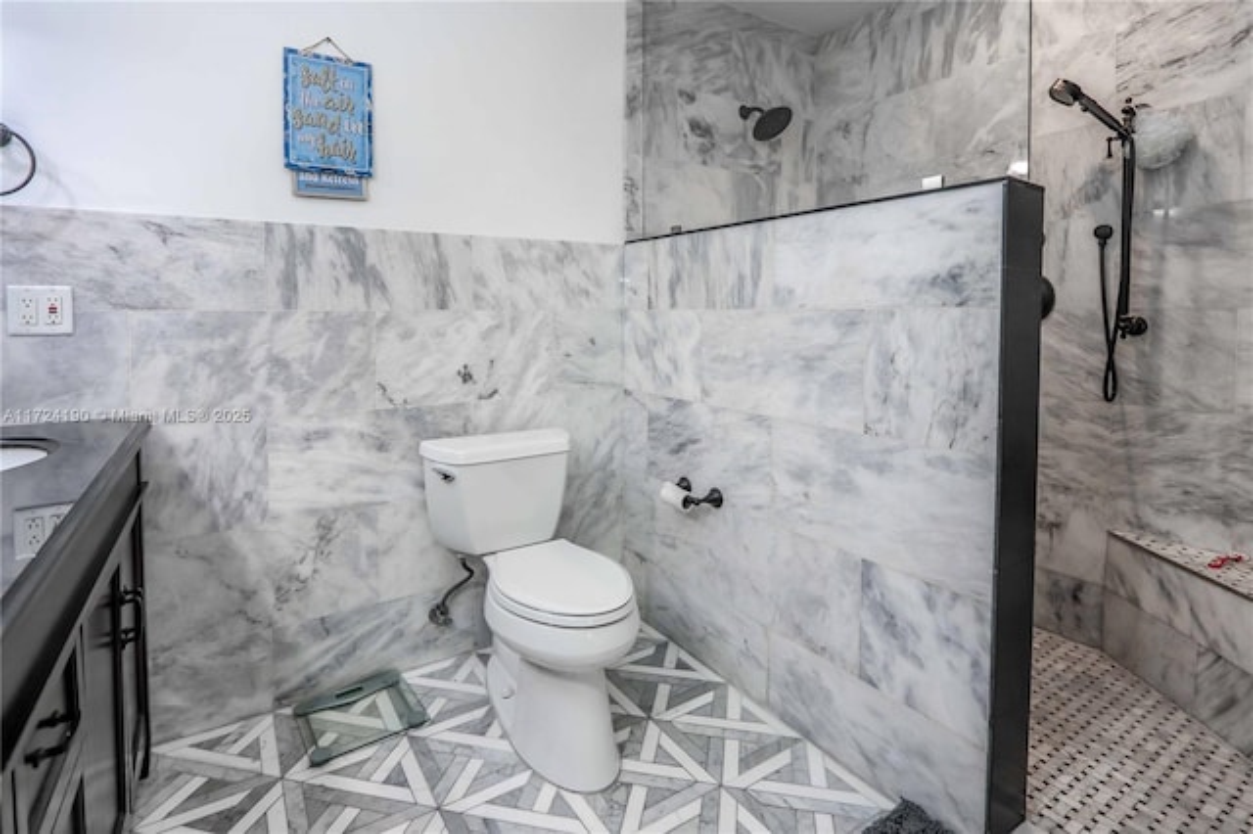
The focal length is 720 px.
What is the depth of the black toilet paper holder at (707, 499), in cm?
221.3
